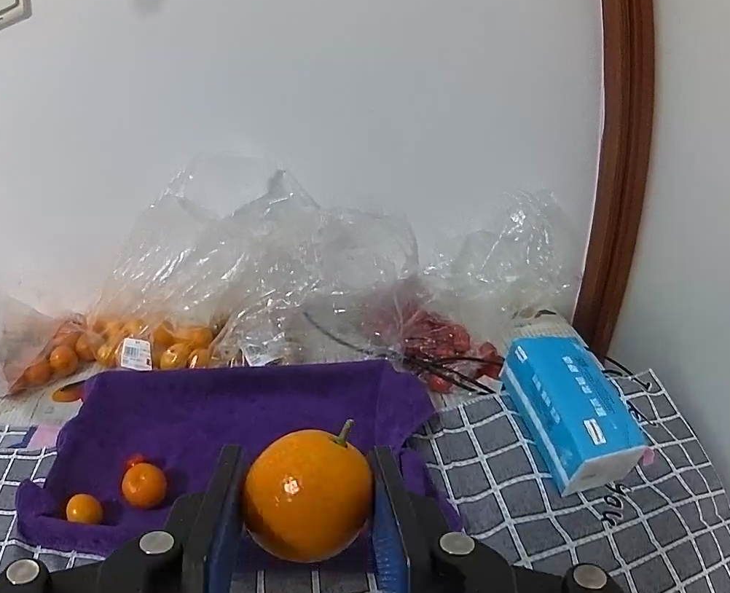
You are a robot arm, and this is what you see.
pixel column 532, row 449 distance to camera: 38.7 centimeters
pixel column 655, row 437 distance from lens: 40.6 centimeters
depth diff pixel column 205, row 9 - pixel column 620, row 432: 7.9 centimeters
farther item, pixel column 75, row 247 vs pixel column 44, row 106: Pixel column 75, row 247
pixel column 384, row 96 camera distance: 50.1 centimeters
